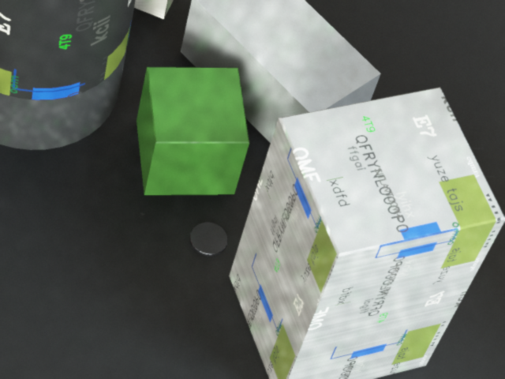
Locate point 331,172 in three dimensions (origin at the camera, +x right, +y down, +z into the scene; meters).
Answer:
(0.032, -0.007, 0.666)

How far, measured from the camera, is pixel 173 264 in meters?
0.78

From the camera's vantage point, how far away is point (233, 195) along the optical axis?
80.7 cm

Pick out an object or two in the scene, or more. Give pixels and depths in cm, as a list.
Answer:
- cube (192, 131): 76.9 cm
- coin (208, 238): 78.8 cm

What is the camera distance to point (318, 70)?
2.631ft

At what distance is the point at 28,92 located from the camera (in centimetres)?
76.4

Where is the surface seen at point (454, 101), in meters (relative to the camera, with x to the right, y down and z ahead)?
(0.105, -0.045, 0.863)

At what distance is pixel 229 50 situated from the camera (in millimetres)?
814

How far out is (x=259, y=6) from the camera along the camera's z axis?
0.82 metres

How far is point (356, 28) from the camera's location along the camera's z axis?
87.9 cm

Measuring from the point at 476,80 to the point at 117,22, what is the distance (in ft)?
0.71

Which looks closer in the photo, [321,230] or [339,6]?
[321,230]

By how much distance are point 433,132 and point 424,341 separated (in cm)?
10.9

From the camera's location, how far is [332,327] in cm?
69.9

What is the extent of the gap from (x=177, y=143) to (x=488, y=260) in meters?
0.17

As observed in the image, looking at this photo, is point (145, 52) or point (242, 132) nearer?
point (242, 132)

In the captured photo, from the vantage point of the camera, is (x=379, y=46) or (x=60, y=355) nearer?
(x=60, y=355)

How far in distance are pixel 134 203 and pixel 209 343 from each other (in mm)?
81
